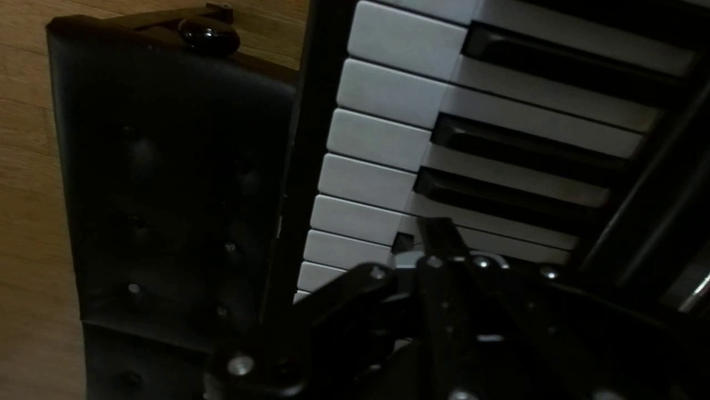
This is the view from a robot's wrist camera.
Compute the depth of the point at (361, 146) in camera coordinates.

20.1 centimeters

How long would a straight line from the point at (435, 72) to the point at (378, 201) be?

7.1 centimeters

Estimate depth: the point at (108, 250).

61.1 centimeters

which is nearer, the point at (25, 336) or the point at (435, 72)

the point at (435, 72)

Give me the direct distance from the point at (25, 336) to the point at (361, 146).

179.4 centimeters

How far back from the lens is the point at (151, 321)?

67.8 centimeters

